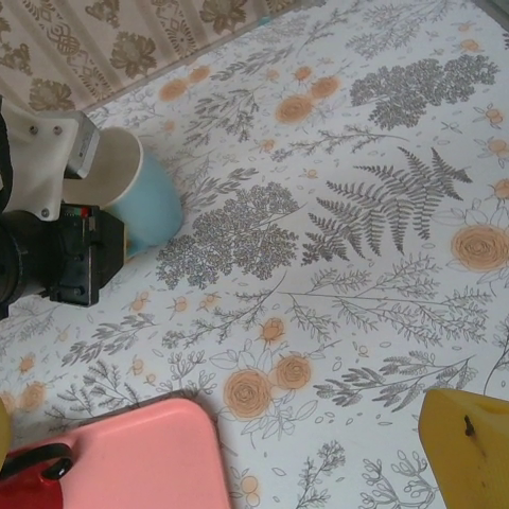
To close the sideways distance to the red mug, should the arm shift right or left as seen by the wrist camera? left
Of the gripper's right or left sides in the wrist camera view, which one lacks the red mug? right
